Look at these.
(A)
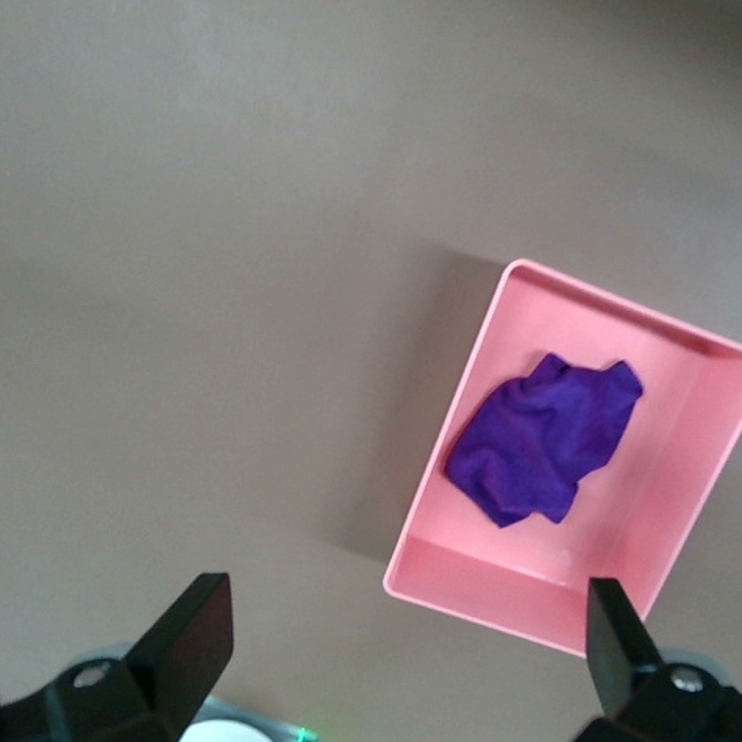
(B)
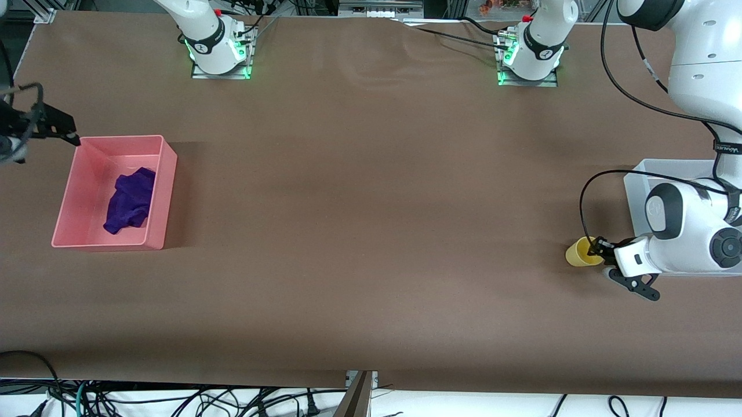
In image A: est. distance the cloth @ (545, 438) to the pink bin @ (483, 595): 16.5cm
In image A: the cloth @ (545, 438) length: 18.2cm
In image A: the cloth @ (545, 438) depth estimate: 57.7cm
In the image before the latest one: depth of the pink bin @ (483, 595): 58.5cm
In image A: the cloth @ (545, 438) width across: 12.5cm
